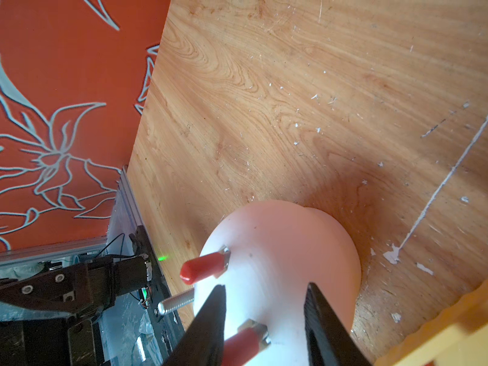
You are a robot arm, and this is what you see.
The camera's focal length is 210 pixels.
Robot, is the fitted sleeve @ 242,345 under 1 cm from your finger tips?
no
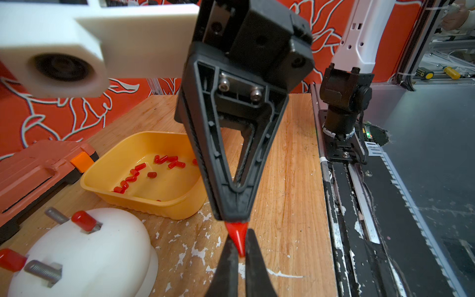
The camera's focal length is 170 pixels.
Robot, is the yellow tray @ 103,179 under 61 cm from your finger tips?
yes
